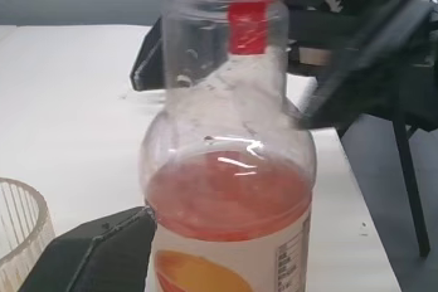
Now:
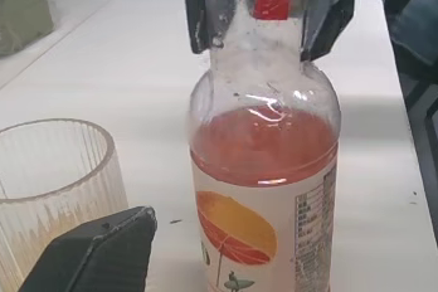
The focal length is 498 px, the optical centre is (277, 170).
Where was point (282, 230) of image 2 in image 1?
[260, 287]
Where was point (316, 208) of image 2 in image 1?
[295, 258]
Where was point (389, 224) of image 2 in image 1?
[344, 259]
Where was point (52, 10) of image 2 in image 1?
out of view
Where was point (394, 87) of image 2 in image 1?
hidden
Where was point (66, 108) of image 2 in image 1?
out of view
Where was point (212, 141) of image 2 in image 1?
[178, 195]
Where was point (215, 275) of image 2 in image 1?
out of view
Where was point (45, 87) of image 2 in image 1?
out of view
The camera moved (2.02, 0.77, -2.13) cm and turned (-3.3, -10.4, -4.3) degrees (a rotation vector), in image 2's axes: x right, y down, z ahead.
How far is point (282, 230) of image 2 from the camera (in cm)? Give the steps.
Match in image 1: (260, 287)
Lens distortion: small
Without the rotation = (260, 287) rotated by (3.3, 10.4, 4.3) degrees = (343, 260)
Disparity in x = 343 - 282 = 61 px
Pixels from centre = 343 - 277 = 66 px
Depth = (focal length * move right - pixels from centre * move ahead) / disparity = (498 * 2.02 - 66 * (-2.13)) / 61 = (1005.96 - (-140.58)) / 61 = 1146.54 / 61 = 18.8 cm
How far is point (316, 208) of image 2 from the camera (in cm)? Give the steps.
Match in image 1: (295, 258)
Lens distortion: small
Without the rotation = (295, 258) rotated by (3.3, 10.4, 4.3) degrees = (381, 235)
Disparity in x = 381 - 316 = 65 px
Pixels from centre = 381 - 277 = 104 px
Depth = (focal length * move right - pixels from centre * move ahead) / disparity = (498 * 2.02 - 104 * (-2.13)) / 65 = (1005.96 - (-221.52)) / 65 = 1227.48 / 65 = 18.9 cm
